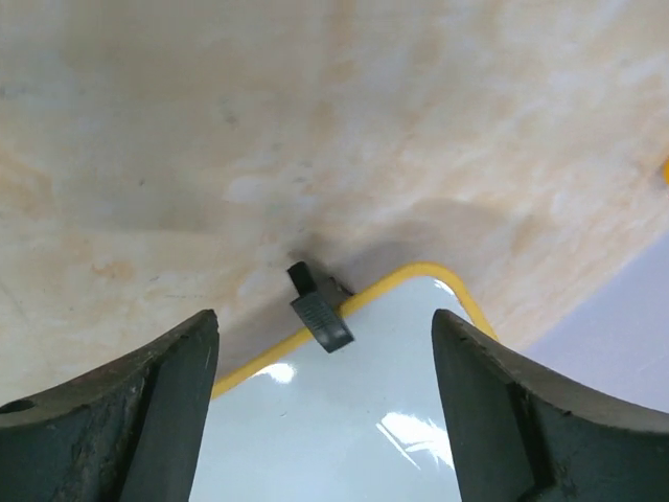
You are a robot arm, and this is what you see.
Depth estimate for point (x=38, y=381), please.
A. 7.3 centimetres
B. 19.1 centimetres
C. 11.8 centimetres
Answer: B
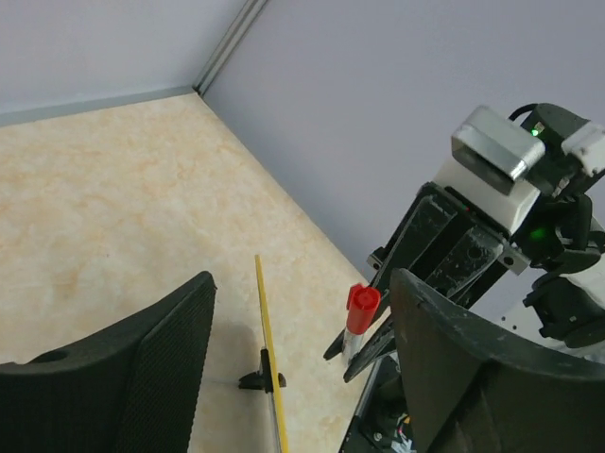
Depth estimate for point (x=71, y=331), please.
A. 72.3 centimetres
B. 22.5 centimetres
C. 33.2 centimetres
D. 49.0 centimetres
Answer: D
